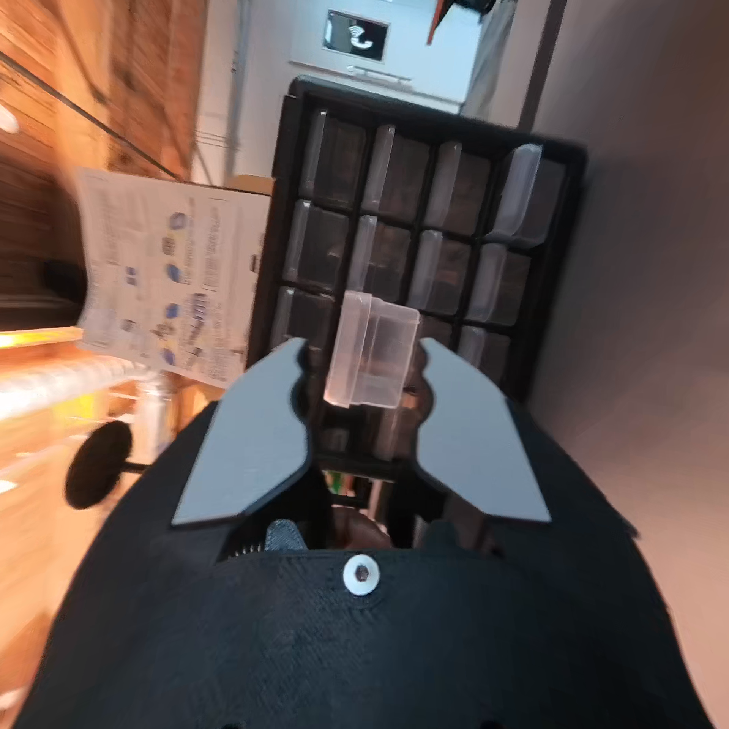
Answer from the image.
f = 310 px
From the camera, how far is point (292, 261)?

It's about 21.3 cm away.

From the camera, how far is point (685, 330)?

It's about 13.3 cm away.

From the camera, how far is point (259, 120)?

It's about 411.7 cm away.

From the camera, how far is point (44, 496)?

It's about 293.8 cm away.

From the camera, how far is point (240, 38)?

It's about 375.6 cm away.

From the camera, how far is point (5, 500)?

It's about 258.7 cm away.

